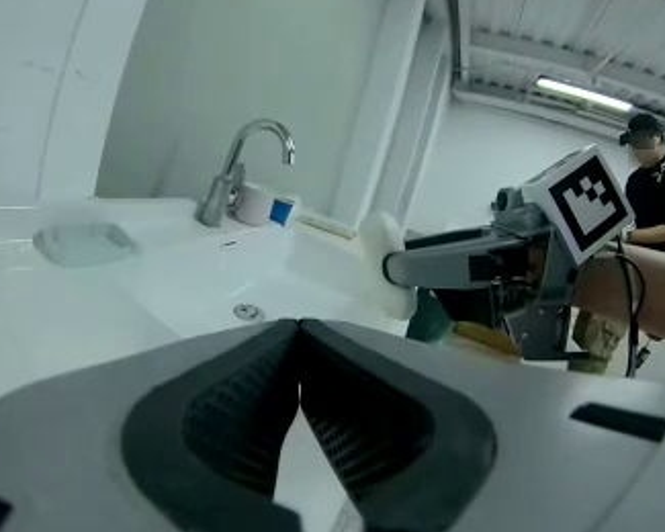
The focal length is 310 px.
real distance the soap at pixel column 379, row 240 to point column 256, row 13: 86 cm
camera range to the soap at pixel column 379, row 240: 25 cm
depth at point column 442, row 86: 329 cm
